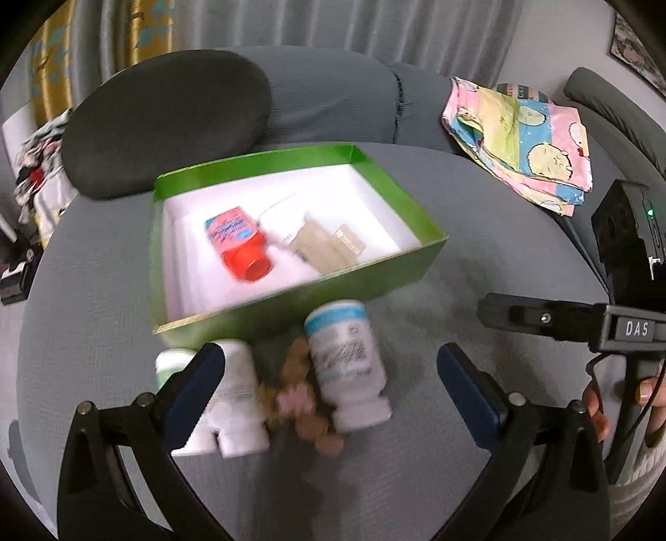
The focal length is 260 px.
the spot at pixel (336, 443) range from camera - 13.3 centimeters
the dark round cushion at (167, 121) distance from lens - 23.5 centimeters
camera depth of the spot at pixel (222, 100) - 25.8 centimeters
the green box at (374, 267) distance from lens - 18.0 centimeters
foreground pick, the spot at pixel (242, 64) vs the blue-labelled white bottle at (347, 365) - The blue-labelled white bottle at (347, 365)
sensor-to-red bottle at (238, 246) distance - 20.3 centimeters
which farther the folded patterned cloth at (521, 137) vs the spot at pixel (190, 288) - The folded patterned cloth at (521, 137)
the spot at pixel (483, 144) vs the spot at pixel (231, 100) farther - The spot at pixel (483, 144)
